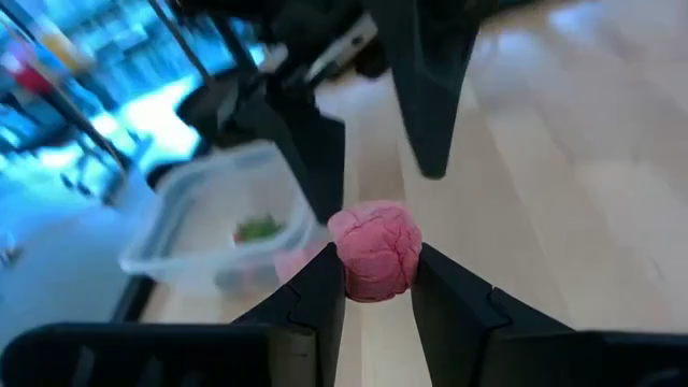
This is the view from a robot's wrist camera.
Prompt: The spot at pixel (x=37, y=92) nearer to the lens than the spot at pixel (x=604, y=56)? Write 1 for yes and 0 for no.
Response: 0

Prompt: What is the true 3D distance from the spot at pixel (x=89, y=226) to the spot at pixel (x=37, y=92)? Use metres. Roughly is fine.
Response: about 0.8m

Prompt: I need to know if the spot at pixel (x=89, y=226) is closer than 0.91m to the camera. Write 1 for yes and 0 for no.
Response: 0

